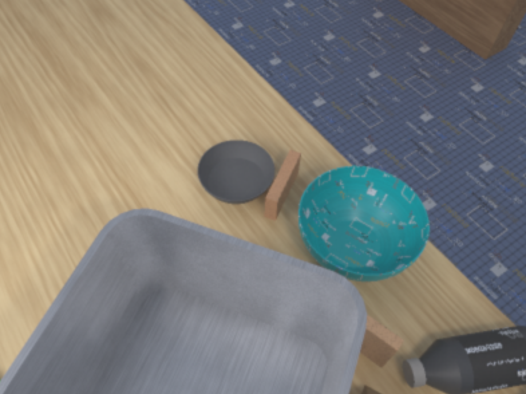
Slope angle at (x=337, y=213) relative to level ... 37 degrees
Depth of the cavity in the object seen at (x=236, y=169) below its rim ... 1.0 inches
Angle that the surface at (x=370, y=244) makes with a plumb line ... 90 degrees
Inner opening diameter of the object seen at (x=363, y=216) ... 6.3 inches
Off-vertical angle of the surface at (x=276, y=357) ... 90 degrees
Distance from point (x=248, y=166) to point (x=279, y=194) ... 4.1 inches
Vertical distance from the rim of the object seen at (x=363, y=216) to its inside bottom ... 2.7 inches
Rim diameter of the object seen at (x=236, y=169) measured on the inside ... 4.4 inches
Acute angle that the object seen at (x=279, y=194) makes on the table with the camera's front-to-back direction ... 20 degrees
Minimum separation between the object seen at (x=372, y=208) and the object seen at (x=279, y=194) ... 1.3 inches
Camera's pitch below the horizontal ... 55 degrees
